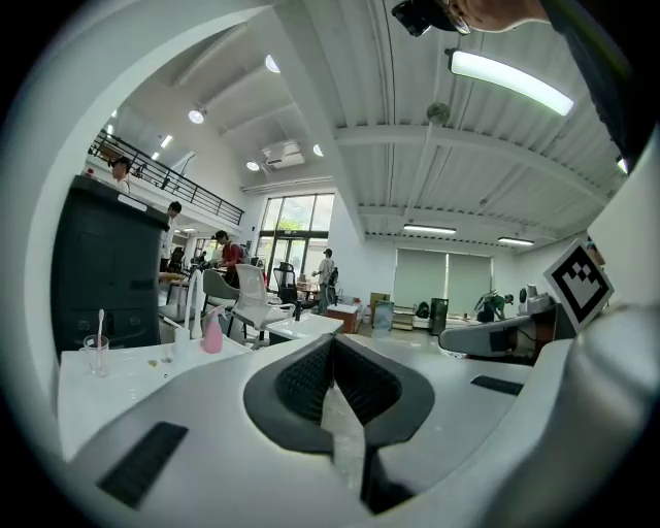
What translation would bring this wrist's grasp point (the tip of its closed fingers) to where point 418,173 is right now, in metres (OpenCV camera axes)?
(1.206, -1.290, 1.729)

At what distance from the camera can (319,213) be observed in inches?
247.44

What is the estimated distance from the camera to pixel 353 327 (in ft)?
7.813

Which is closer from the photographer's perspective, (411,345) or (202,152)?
(411,345)

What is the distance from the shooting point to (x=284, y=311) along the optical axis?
1.489 m

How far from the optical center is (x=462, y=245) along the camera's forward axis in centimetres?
443.1

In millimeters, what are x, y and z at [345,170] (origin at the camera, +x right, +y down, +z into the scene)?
(216, -1317, 2045)

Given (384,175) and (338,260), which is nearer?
(384,175)

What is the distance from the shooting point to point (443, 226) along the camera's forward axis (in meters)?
3.314

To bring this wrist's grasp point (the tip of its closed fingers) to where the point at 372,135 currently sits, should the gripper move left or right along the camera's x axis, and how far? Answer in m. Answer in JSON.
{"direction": "right", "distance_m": 0.451}

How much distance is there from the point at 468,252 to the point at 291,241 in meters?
6.695

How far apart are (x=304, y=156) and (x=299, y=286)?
16.130ft

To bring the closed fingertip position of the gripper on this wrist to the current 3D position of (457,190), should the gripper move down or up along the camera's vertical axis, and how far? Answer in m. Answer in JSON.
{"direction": "up", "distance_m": 1.312}

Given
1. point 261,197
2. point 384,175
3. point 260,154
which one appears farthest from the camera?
point 261,197

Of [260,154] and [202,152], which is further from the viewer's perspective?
[260,154]

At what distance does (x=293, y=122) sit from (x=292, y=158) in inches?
58.02

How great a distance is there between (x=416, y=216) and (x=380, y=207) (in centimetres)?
81.6

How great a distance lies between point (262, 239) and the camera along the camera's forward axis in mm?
6587

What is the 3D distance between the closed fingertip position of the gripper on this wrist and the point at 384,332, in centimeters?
438.2

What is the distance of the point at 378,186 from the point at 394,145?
36.86 inches

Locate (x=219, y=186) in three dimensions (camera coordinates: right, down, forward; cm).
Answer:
(-466.3, -319.4, 533.1)

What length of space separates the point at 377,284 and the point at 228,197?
7.069 meters

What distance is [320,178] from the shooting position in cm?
558.4

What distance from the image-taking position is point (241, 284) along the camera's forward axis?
144.8 cm

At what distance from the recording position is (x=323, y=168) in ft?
18.238

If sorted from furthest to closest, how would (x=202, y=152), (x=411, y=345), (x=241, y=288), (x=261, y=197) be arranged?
(x=261, y=197), (x=202, y=152), (x=411, y=345), (x=241, y=288)

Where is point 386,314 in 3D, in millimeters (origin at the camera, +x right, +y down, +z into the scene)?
(1582, 1480, 4213)
